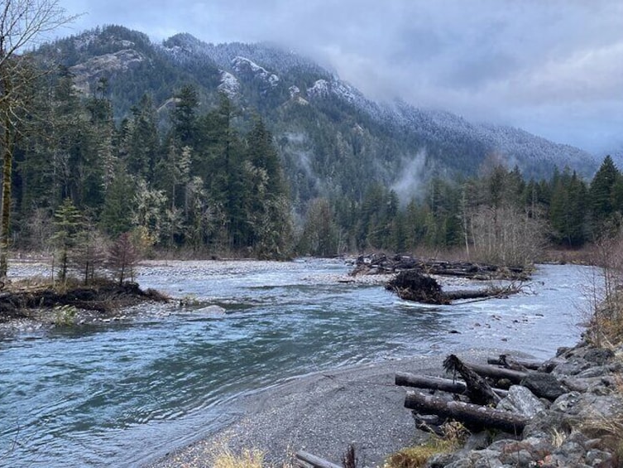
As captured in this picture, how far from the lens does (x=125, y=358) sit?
13.2 m

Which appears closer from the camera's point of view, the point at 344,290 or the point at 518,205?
the point at 344,290

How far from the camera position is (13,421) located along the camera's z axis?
876 cm

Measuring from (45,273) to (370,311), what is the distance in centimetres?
1532

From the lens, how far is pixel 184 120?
64.9m

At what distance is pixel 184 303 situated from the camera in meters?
22.3

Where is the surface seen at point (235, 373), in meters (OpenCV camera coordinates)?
(-2.06, 3.78, 12.23)

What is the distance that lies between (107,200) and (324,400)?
50.7 metres

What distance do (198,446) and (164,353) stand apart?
6.53m

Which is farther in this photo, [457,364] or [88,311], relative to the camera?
[88,311]

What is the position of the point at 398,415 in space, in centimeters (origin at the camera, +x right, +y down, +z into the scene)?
(171, 356, 872)

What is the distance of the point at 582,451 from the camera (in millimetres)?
4080

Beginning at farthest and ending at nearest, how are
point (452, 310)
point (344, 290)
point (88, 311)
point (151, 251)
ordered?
1. point (151, 251)
2. point (344, 290)
3. point (452, 310)
4. point (88, 311)

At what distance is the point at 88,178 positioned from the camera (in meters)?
57.1

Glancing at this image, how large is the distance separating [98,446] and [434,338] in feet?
40.0

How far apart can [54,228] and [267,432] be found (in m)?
17.1

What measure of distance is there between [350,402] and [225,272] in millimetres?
32848

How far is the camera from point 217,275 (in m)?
38.3

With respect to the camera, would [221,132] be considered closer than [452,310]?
No

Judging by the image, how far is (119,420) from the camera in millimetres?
8964

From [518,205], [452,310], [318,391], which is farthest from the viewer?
[518,205]

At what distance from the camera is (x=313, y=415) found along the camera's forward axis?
29.1ft

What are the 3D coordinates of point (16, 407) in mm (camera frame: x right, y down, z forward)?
(-6080, 3575, 9446)
